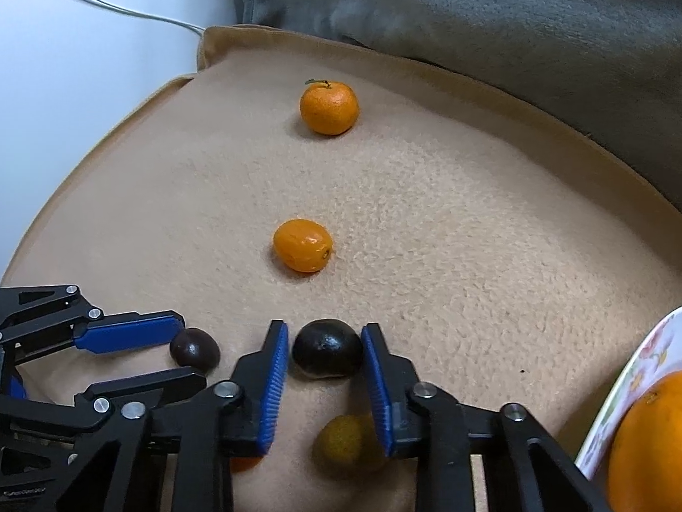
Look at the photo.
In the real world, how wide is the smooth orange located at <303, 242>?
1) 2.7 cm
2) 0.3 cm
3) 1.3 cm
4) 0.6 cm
1

